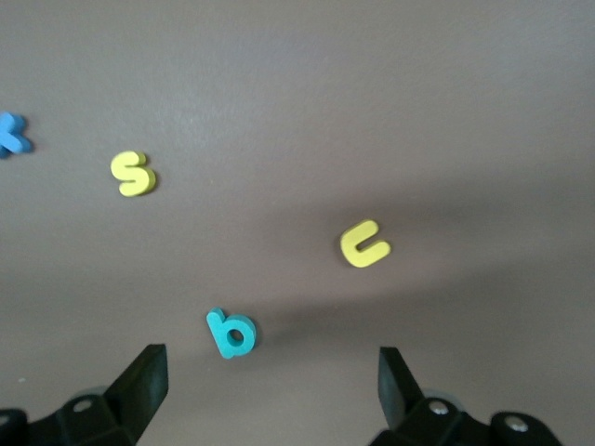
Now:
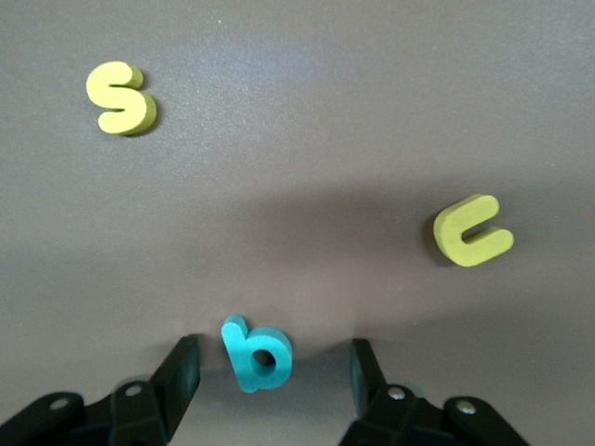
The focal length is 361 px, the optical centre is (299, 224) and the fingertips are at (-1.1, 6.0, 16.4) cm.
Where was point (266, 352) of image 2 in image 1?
[237, 331]
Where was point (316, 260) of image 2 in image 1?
[266, 268]
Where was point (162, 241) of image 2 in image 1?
[164, 261]
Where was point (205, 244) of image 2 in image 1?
[192, 262]
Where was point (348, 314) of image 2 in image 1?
[291, 302]
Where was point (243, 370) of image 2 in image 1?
[222, 344]
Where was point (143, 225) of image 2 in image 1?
[150, 251]
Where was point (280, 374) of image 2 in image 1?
[247, 345]
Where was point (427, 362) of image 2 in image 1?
[347, 332]
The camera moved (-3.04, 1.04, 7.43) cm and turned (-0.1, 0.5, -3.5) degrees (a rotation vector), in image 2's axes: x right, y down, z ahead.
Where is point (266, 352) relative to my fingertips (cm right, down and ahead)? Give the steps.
Same point in image 1: (237, 331)
Lens distortion: small
Corrected for the turn = (237, 331) rotated by (0.1, -0.5, 3.5) degrees = (227, 326)
Disparity in x = 227 − 266 = -39 px
Pixels from centre = 227 − 299 = -72 px
Depth = (focal length × move right − pixels from centre × move ahead) / disparity = (361 × (-3.04) − (-72) × 7.43) / (-39) = (-1097.44 − (-534.96)) / (-39) = -562.48 / (-39) = 14.4 cm
Right of the camera = (x − centre x) × depth / focal length = (266 − 299) × 14.4 / 361 = -1.3 cm
Down from the camera = (y − centre y) × depth / focal length = (352 − 224) × 14.4 / 361 = 5.1 cm
From the fingertips = (right, down, depth) − fingertips = (-1.3, 5.1, 14.4) − (-1.1, 6.0, 16.4) = (-0.2, -0.9, -2.0) cm
Between the fingers? maybe
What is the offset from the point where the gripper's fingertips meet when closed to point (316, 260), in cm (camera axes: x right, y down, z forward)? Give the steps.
Same point in image 1: (266, 268)
Lens distortion: small
Corrected for the turn = (266, 268) rotated by (0.1, -0.5, 3.5) degrees = (260, 265)
Disparity in x = 260 − 316 = -56 px
Pixels from centre = 260 − 299 = -39 px
Depth = (focal length × move right − pixels from centre × move ahead) / disparity = (361 × (-3.04) − (-39) × 7.43) / (-56) = (-1097.44 − (-289.77)) / (-56) = -807.67 / (-56) = 14.4 cm
Right of the camera = (x − centre x) × depth / focal length = (316 − 299) × 14.4 / 361 = 0.7 cm
Down from the camera = (y − centre y) × depth / focal length = (260 − 224) × 14.4 / 361 = 1.4 cm
From the fingertips = (right, down, depth) − fingertips = (0.7, 1.4, 14.4) − (-1.1, 6.0, 16.4) = (1.8, -4.6, -2.0) cm
Between the fingers? no
